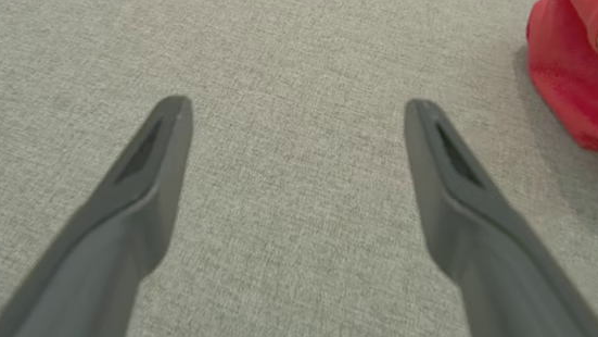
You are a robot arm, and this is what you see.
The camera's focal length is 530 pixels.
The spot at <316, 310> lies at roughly 18.8 centimeters from the camera.
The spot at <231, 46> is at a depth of 26.1 centimeters.
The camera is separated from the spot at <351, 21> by 28.9 centimeters.
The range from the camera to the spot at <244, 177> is 21.4 centimeters.
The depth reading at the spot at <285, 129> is 23.2 centimeters.
